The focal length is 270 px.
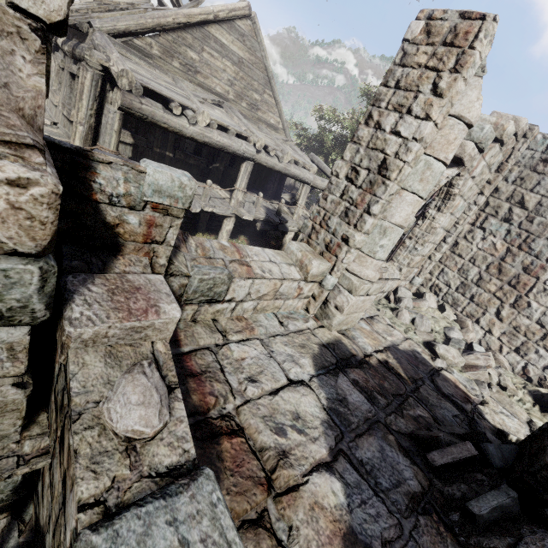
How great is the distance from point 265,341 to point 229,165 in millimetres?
10207

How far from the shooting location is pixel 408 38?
4.56 metres

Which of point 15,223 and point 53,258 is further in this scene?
point 53,258

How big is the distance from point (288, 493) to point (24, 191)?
3151 millimetres

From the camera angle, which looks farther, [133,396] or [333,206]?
[333,206]

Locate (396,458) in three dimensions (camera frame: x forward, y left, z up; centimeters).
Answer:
(361, -162, -243)

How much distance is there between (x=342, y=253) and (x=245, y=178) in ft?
20.6

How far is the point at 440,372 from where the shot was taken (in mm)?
6387

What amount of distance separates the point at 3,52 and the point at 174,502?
2.46 m

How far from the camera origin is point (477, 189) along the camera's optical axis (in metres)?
8.03

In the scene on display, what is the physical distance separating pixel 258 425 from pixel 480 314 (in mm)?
8264

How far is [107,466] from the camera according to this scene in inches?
63.1

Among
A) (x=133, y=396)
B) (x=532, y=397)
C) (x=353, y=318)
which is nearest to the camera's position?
(x=133, y=396)

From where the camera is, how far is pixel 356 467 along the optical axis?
324 cm

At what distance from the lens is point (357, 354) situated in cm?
538

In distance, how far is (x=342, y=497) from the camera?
2.86 meters

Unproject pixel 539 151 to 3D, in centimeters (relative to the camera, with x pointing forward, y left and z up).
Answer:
(750, -725, 334)

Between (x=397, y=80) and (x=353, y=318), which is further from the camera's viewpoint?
(x=353, y=318)

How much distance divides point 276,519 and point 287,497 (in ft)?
0.70

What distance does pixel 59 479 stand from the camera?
184 cm

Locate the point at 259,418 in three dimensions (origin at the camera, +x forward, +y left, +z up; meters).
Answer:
(3.22, 0.17, -1.70)

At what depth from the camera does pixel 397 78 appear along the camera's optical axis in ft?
15.3

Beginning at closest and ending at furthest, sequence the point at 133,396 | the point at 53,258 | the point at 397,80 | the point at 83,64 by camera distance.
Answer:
the point at 53,258 → the point at 133,396 → the point at 397,80 → the point at 83,64
